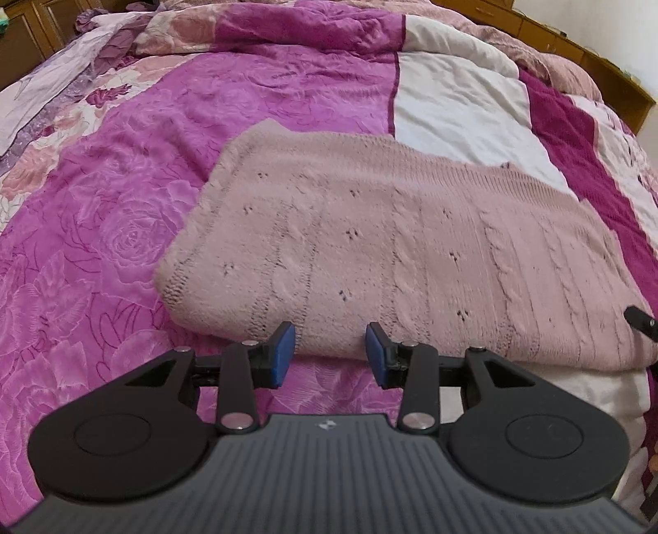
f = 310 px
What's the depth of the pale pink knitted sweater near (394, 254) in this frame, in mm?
Its depth is about 202mm.
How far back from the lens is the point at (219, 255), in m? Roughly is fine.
The depth is 0.18m.
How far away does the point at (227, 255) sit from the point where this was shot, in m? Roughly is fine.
Depth: 0.18m.
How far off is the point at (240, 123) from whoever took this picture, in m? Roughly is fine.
0.32m or so.
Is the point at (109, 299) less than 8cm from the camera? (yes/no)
No.
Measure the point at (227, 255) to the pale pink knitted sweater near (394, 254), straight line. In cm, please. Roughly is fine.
I'd say 11cm.
